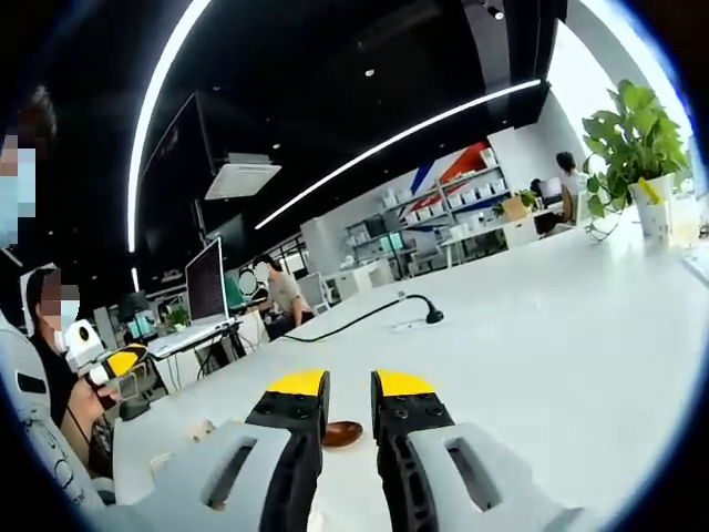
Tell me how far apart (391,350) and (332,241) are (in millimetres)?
5299

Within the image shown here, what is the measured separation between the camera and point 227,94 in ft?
5.564

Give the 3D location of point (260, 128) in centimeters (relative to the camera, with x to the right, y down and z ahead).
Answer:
(-115.9, -175.7, 246.4)

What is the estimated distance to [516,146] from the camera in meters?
3.310

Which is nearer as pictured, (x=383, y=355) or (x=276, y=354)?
(x=383, y=355)

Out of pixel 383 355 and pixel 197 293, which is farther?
pixel 197 293

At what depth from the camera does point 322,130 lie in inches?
118.71

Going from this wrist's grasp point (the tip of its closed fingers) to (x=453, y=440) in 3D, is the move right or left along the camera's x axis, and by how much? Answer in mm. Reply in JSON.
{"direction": "right", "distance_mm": 19}

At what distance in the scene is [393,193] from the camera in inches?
197.62

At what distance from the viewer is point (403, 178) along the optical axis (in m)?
4.898

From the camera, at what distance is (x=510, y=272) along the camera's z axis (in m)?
0.529

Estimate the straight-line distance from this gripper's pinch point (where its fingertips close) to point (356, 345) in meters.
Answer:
0.355

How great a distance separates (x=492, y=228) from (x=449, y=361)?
98.78 inches

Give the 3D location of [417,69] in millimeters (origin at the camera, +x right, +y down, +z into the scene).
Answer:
(823, -2460, 2080)

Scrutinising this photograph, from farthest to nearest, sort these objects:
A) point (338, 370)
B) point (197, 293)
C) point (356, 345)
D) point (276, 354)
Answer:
1. point (197, 293)
2. point (276, 354)
3. point (356, 345)
4. point (338, 370)

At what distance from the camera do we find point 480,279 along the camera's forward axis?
0.589 m

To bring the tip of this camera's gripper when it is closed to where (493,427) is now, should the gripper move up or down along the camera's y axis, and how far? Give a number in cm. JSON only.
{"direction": "down", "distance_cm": 7.9}

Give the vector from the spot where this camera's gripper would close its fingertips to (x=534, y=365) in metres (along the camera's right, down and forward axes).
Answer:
(0.185, 0.052, 0.048)

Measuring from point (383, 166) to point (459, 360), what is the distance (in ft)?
16.992

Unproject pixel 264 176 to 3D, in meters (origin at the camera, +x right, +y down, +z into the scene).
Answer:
(-1.270, -1.289, 3.075)

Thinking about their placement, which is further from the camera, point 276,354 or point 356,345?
point 276,354

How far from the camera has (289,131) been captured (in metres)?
2.769

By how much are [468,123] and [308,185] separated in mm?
3477

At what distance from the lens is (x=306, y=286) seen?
3.199 m

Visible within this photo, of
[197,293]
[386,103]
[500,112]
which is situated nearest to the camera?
[197,293]

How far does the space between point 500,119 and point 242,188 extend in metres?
4.919

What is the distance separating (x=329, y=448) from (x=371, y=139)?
4.217 metres
